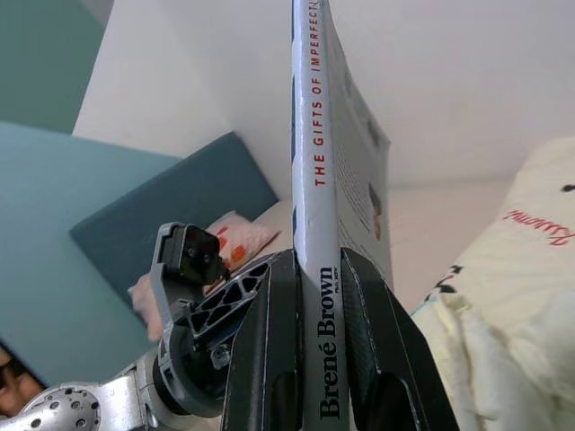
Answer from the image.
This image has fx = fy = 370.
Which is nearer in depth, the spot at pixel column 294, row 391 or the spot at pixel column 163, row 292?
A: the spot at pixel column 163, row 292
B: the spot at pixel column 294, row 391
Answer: B
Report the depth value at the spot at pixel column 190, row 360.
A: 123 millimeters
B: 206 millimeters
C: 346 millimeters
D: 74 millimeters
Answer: B
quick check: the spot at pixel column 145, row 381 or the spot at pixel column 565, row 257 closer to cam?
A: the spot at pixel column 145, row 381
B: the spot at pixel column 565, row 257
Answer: A
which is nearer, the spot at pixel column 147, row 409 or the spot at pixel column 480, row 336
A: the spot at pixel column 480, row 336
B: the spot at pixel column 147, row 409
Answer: B
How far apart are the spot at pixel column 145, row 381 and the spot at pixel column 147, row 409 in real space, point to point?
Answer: 19 millimeters.
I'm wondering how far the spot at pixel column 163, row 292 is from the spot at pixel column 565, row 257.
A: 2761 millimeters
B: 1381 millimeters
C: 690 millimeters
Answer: C
